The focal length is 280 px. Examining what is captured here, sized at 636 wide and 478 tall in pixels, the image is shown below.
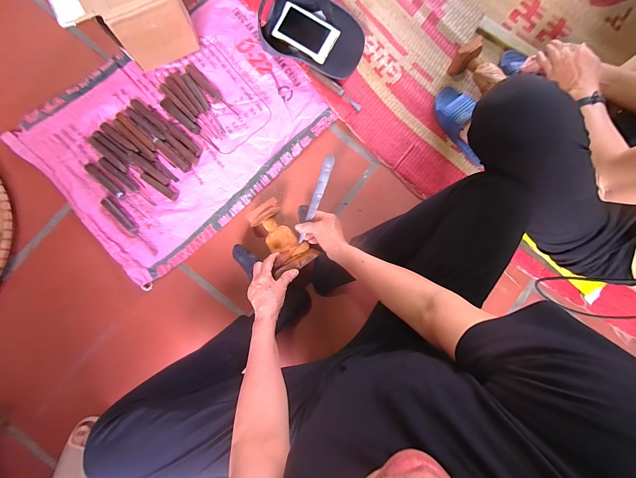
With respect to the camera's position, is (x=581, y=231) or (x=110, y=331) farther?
(x=110, y=331)

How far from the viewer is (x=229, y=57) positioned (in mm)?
709

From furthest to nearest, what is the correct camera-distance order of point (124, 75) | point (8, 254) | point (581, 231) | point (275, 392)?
1. point (124, 75)
2. point (8, 254)
3. point (581, 231)
4. point (275, 392)

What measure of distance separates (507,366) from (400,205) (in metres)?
0.53

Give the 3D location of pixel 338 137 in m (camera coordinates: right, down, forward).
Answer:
(0.052, -0.263, 0.722)

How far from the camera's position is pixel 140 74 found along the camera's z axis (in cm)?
68.8

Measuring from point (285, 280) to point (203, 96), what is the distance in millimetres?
507

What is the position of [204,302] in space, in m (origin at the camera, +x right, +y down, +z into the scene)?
(-0.275, 0.154, 0.675)

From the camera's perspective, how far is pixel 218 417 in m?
0.44

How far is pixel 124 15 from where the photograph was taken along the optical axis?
560 millimetres

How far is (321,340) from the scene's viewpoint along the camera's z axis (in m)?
0.69

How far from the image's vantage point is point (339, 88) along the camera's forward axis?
2.336 ft

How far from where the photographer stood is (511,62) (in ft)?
2.40

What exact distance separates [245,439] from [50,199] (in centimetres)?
74.3

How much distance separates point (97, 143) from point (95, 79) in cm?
15.9

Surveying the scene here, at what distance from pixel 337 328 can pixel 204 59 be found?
753mm

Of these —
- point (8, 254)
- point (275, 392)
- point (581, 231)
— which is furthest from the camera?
point (8, 254)

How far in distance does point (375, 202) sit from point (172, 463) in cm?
62.9

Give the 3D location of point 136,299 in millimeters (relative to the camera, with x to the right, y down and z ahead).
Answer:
(-425, 142, 653)

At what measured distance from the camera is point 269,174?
692 millimetres

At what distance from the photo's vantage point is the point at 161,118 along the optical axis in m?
0.69

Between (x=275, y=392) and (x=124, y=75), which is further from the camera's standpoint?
(x=124, y=75)
